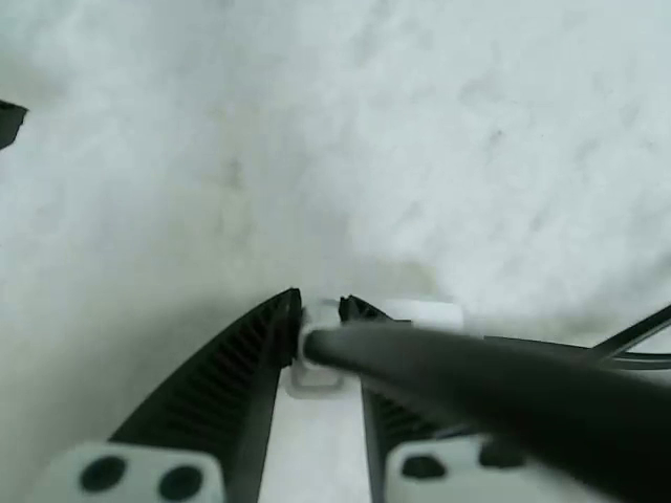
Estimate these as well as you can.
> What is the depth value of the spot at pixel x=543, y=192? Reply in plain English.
The spot at pixel x=543, y=192 has a depth from the camera of 15.8 cm.
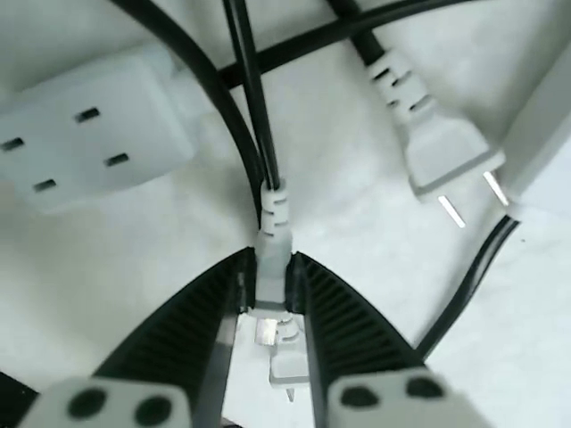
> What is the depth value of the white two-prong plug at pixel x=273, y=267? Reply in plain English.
The white two-prong plug at pixel x=273, y=267 has a depth from the camera of 12.7 cm.
